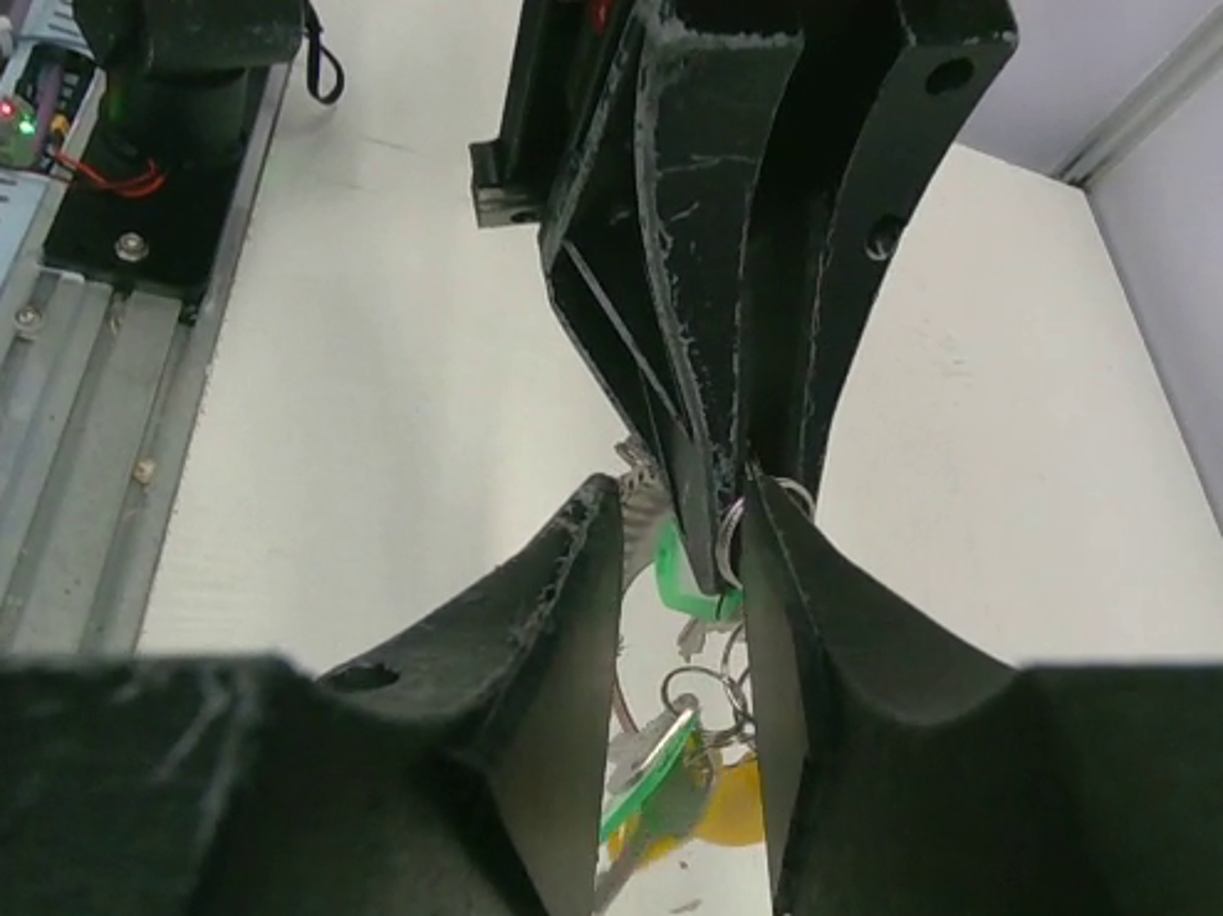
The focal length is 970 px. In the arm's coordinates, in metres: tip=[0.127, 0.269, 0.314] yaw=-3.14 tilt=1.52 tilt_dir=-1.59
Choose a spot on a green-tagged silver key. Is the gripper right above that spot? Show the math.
Green-tagged silver key: at (674, 810)
Where the gripper would land: (356, 847)
Offset right in the picture ≈ 0.033 m
Offset up in the picture ≈ -0.028 m, ignoring height (the point only appears above the landing spot because of the viewpoint)
Picture right, in the arm's axes = (cos(yaw), sin(yaw)) = (cos(-3.14), sin(-3.14)) = (-1.000, -0.002)
Picture up, in the arm's axes = (-sin(yaw), cos(yaw)) = (0.002, -1.000)
Move = offset right × picture right + offset up × picture up = 0.033 × (-1.000, -0.002) + (-0.028) × (0.002, -1.000) = (-0.033, 0.028) m
New position = tip + move = (0.127, 0.269) + (-0.033, 0.028) = (0.094, 0.297) m
Distance to move = √((-0.033)² + 0.028²) = 0.043 m
Lined up (within 0.02 m)? 0.043 ≥ 0.02, so no
